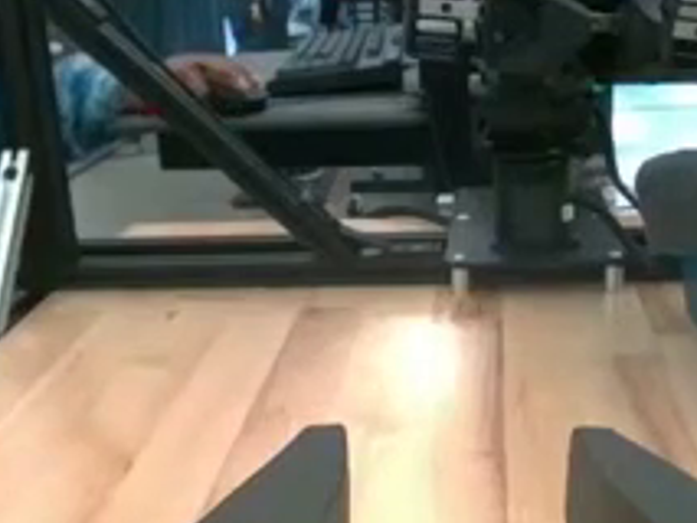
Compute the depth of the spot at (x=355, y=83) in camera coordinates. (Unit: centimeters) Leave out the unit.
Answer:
120.4
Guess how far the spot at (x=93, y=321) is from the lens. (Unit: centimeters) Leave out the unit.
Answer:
73.8
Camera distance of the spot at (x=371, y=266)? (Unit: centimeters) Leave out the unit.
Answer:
78.5
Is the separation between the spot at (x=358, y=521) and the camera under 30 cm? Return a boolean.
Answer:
false
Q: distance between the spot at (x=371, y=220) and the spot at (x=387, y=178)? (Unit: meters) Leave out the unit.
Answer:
0.223
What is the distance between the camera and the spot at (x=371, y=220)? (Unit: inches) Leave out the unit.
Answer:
35.5
